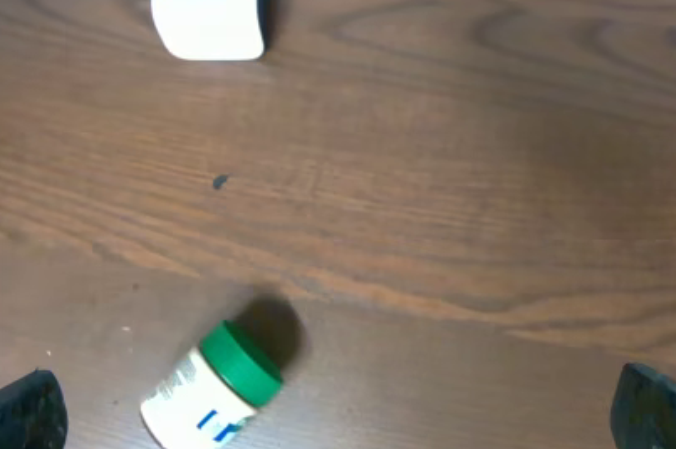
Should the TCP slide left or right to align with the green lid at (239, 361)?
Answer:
The green lid at (239, 361) lies to the gripper's left.
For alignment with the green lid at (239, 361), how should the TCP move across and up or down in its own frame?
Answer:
To center the green lid at (239, 361) on the tool axis, the gripper moves 63 mm to the left and 175 mm down.
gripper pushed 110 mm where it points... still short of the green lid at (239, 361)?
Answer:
Yes.
